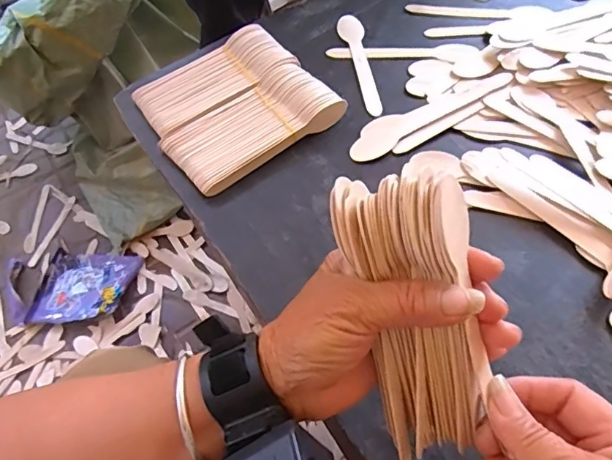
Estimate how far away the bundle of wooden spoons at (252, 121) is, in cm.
50.7
